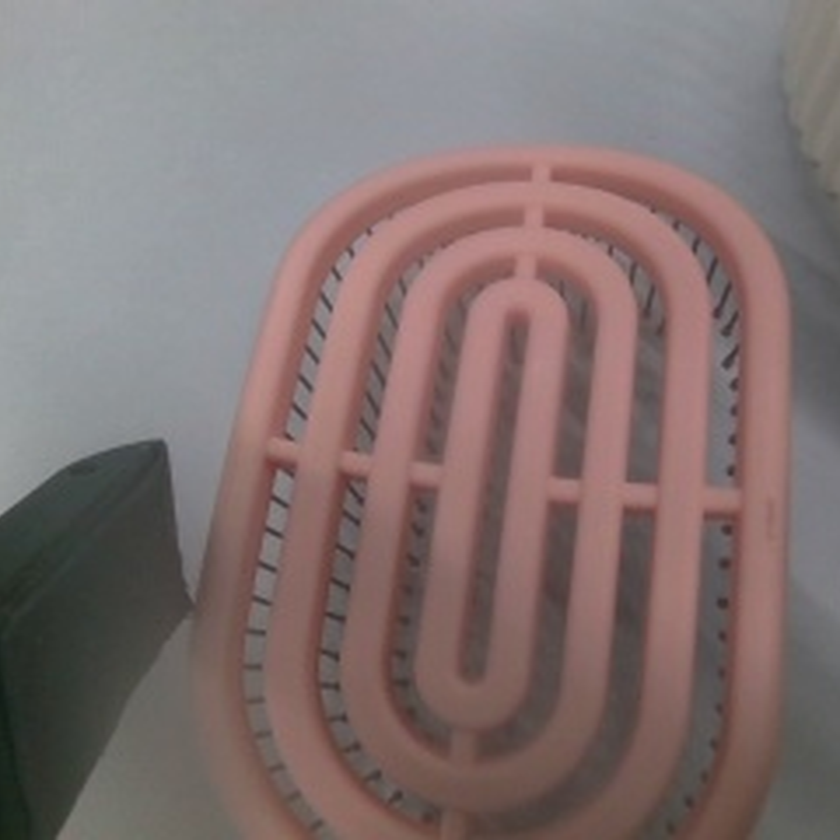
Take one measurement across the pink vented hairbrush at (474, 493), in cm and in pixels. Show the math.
True size ~ 7.2 cm
Endpoints: (222, 493), (785, 493)
Size in the image = 785 - 222 = 563 px
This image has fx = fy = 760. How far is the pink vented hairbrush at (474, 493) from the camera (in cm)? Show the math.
Distance from the camera = focal length * true size / size in the image = 760 * 7.2 / 563 = 9.7 cm
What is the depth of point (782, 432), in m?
0.093
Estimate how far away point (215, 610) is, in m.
0.100
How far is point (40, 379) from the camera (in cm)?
15.0
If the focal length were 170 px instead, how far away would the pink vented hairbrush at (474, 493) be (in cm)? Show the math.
Distance from the camera = focal length * true size / size in the image = 170 * 7.2 / 563 = 2.2 cm
